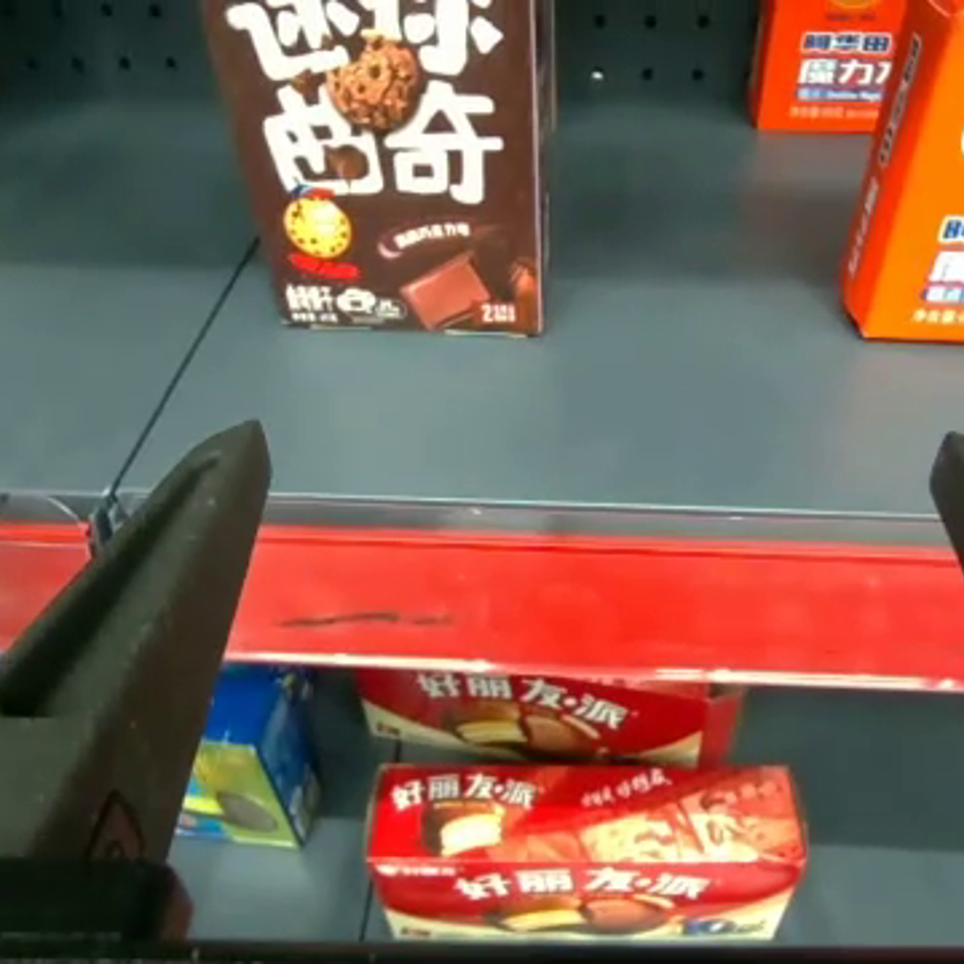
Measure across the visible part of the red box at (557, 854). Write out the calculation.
Real size ≈ 23.3 cm
Edge pixels: (368, 854), (804, 854)
Size in the image = 804 − 368 = 436 px
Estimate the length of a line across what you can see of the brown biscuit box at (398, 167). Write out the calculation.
Real size ≈ 9.4 cm
Edge pixels: (245, 167), (539, 167)
Size in the image = 539 − 245 = 294 px
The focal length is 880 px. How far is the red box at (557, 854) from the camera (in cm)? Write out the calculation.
Depth = focal length × real size ÷ size in the image = 880 × 23.3 ÷ 436 = 47.0 cm
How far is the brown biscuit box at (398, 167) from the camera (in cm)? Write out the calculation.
Depth = focal length × real size ÷ size in the image = 880 × 9.4 ÷ 294 = 28.1 cm
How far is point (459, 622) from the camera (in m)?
0.240
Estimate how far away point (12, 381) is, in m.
0.288
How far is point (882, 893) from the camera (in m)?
0.550
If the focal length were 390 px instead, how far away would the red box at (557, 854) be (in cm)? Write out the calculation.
Depth = focal length × real size ÷ size in the image = 390 × 23.3 ÷ 436 = 20.8 cm
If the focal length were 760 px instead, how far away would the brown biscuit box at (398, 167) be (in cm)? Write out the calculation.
Depth = focal length × real size ÷ size in the image = 760 × 9.4 ÷ 294 = 24.3 cm
